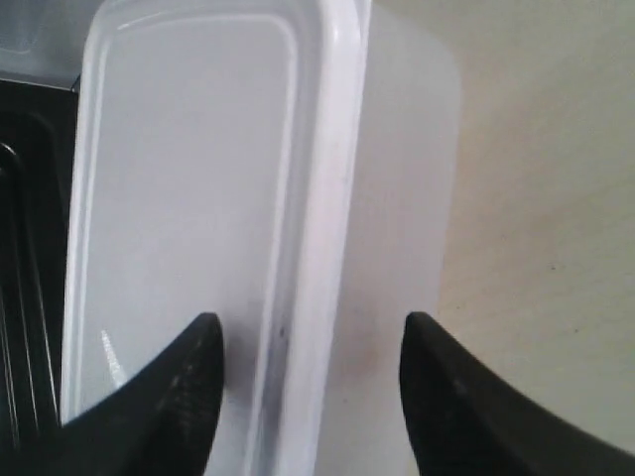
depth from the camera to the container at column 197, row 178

136 mm

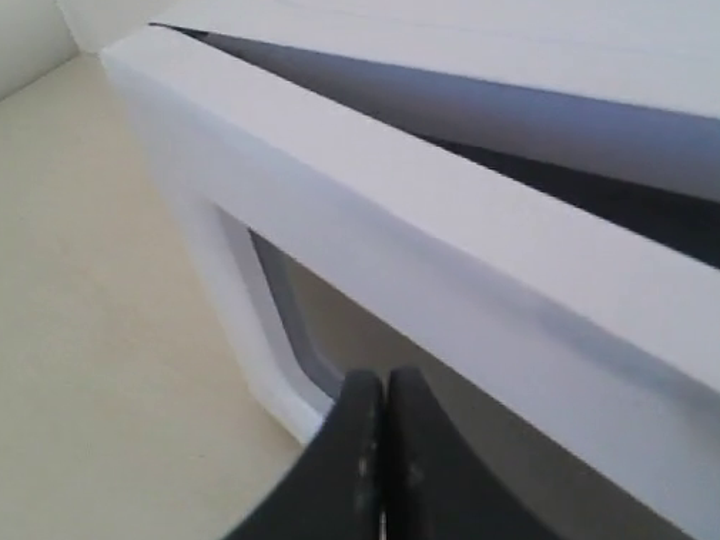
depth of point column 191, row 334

511 mm

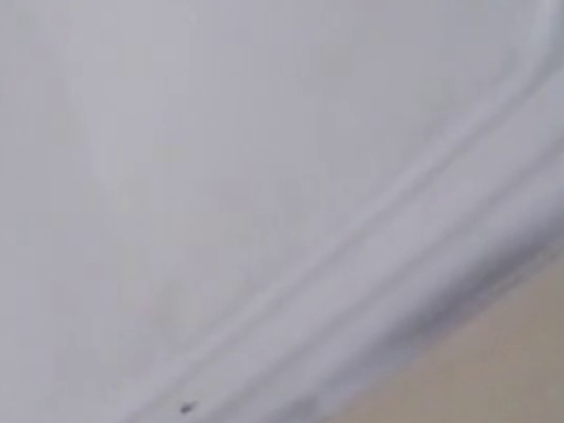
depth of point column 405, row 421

189 mm

